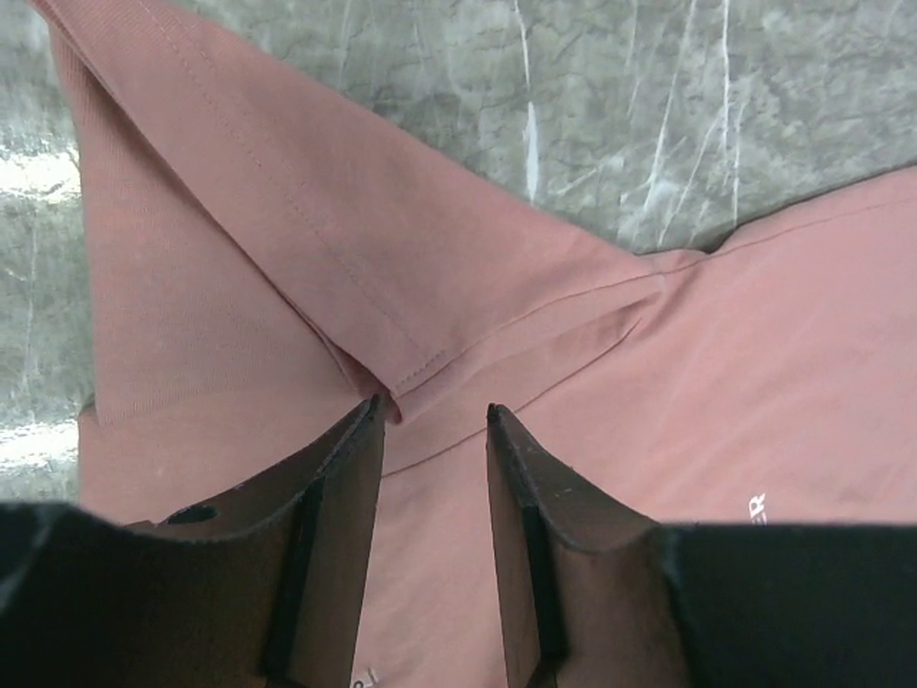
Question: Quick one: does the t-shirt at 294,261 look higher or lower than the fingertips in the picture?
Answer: higher

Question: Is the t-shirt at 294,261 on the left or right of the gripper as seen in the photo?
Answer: left

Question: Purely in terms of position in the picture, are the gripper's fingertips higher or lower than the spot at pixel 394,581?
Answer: higher

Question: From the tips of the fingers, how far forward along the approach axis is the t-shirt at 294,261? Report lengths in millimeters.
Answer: approximately 50 mm

